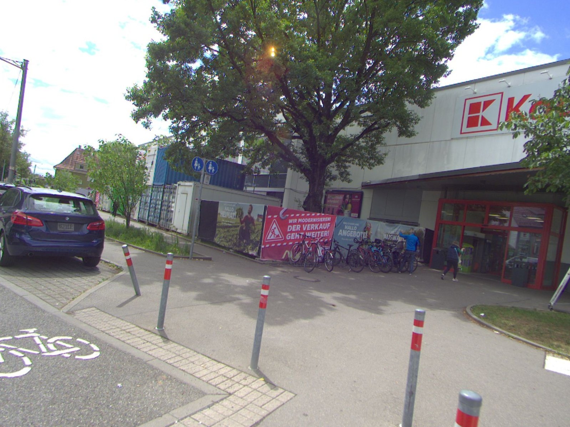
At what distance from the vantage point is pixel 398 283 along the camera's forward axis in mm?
11674

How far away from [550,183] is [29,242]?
10.6 m

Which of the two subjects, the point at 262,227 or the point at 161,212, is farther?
the point at 161,212

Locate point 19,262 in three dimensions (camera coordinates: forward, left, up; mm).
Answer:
(7184, 5566, -996)

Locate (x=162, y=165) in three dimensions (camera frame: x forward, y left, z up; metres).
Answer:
(23.73, 8.33, 3.13)

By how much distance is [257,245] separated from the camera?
12919 millimetres

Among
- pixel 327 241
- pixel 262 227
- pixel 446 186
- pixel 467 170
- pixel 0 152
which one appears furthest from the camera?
pixel 0 152

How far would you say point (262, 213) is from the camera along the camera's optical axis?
12.9m

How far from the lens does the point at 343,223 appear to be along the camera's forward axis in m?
15.1

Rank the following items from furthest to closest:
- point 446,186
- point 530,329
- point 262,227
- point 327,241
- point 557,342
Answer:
point 446,186
point 327,241
point 262,227
point 530,329
point 557,342

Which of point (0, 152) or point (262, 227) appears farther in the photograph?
point (0, 152)

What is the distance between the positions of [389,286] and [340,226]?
470 cm

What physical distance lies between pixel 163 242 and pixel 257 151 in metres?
15.6

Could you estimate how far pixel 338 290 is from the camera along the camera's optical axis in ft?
29.5

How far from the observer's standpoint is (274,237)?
1309cm

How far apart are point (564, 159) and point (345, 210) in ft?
62.7

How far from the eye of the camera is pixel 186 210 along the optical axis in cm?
1948

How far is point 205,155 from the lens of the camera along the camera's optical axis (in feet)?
42.7

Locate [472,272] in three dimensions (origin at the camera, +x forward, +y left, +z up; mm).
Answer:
(19718, -10363, -3142)

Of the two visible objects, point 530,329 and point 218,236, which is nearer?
point 530,329

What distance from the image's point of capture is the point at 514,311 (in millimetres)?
8768

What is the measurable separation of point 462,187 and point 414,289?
10256mm

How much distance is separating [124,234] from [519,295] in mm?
14570
